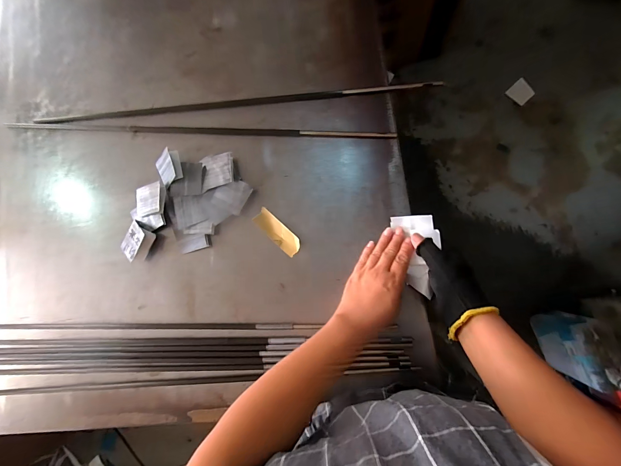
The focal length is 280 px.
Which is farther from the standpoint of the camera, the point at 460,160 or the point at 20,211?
the point at 460,160

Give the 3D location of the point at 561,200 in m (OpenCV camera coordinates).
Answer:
(1.153, -0.147, 1.294)

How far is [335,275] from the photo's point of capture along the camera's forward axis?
0.438 m

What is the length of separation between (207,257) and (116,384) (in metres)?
0.262

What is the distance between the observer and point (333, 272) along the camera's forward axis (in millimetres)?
440

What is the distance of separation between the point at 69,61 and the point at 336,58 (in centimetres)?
51.7

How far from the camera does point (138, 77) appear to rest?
0.517m

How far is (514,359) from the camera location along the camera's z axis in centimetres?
31.2

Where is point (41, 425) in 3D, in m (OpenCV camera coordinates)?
(-0.462, 0.331, 0.482)

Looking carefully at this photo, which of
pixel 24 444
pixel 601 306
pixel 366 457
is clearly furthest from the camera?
pixel 24 444

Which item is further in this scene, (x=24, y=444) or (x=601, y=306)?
(x=24, y=444)

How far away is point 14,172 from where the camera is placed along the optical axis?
1.727 feet

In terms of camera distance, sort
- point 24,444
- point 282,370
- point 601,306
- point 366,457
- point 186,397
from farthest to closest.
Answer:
point 24,444 → point 601,306 → point 186,397 → point 282,370 → point 366,457

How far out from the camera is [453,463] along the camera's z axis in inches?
7.18

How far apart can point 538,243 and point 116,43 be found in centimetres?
159.5

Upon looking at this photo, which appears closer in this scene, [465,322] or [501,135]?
[465,322]

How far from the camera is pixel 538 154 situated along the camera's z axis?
1.253 metres

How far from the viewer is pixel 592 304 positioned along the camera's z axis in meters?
1.067

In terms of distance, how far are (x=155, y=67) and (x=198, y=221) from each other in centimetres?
31.2

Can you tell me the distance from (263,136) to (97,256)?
1.183ft

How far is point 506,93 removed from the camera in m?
1.320

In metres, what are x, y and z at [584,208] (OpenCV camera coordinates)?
(1.256, -0.111, 1.289)

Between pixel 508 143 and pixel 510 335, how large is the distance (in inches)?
51.12
